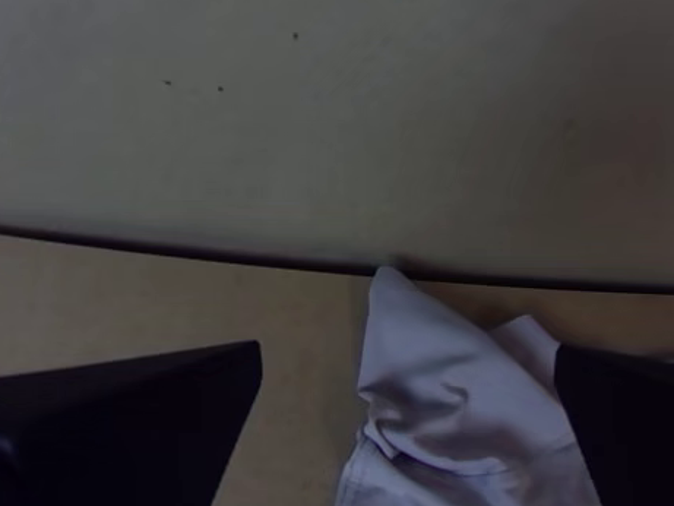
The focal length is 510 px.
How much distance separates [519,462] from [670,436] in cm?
27.1

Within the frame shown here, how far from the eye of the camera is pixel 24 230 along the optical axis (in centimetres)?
36.6

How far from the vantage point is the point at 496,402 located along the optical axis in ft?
1.038

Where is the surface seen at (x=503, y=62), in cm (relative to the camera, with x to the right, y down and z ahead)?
(8.1, -9.5, 22.9)

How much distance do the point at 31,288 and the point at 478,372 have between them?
32.3cm

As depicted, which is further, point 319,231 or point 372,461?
point 319,231

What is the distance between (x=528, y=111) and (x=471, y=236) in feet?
0.370

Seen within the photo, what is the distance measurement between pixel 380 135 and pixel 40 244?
0.267 metres

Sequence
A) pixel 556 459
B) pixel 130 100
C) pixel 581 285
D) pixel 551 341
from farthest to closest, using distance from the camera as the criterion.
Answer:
pixel 581 285
pixel 551 341
pixel 556 459
pixel 130 100

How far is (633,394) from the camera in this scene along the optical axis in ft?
0.227

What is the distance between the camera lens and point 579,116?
253 millimetres

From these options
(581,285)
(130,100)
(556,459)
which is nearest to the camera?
(130,100)

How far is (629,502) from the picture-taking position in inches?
2.65

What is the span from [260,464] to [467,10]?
0.888ft

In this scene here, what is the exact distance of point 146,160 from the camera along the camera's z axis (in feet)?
0.977

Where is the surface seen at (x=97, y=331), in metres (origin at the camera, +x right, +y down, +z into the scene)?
(-0.164, 0.054, 0.314)

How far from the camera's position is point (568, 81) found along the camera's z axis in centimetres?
23.4

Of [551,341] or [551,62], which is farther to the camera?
[551,341]

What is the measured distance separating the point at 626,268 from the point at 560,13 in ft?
0.833

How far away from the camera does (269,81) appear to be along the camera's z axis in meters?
0.248

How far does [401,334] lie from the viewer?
33.7 centimetres

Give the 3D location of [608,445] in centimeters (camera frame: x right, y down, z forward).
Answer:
(4.7, 3.5, 7.5)

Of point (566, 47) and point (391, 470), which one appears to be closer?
point (566, 47)
